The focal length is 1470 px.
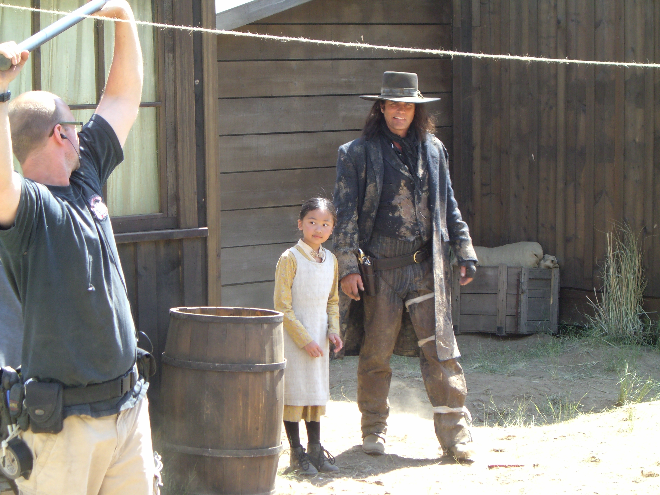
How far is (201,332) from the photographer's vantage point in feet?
20.2

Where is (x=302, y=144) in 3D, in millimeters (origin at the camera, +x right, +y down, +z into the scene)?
(-245, -914, 13062)

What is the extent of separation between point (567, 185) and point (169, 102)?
680 cm

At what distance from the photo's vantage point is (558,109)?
13.5 meters

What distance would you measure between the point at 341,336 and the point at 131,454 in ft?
11.4

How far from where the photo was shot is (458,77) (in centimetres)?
1445

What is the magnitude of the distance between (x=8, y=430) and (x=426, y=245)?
3912 mm

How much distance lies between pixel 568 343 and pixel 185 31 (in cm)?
620

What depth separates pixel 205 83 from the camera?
757 cm

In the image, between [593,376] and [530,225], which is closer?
[593,376]

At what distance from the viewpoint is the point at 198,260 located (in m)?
7.64

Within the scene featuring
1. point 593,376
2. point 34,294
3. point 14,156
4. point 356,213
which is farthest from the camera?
point 593,376

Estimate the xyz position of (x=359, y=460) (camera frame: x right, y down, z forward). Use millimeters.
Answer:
(158, 1138, 7879)

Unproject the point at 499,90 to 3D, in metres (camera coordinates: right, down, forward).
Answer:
(1.65, -1.53, 14.34)

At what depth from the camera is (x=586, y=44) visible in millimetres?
12984

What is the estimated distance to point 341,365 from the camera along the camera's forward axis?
482 inches

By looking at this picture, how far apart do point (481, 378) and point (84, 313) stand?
7.21 m

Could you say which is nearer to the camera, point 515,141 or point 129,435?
point 129,435

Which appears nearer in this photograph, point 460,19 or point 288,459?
point 288,459

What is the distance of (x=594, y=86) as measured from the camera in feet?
42.6

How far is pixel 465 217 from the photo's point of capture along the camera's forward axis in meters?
14.8

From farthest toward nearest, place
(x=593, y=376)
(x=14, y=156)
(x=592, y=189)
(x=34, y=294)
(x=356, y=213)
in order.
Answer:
(x=592, y=189)
(x=593, y=376)
(x=356, y=213)
(x=14, y=156)
(x=34, y=294)

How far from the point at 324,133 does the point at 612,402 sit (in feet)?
14.8
